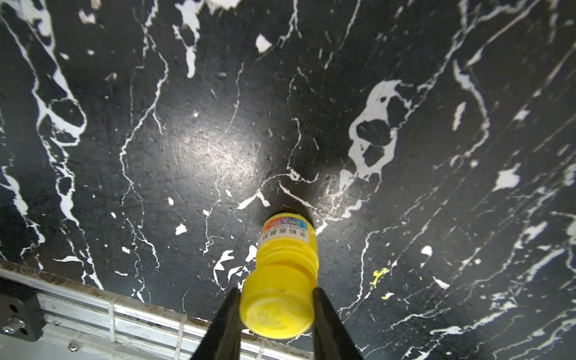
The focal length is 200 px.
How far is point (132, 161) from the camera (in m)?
0.112
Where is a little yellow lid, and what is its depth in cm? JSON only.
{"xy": [277, 304], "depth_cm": 7.8}
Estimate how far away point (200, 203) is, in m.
0.120
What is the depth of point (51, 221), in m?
0.136
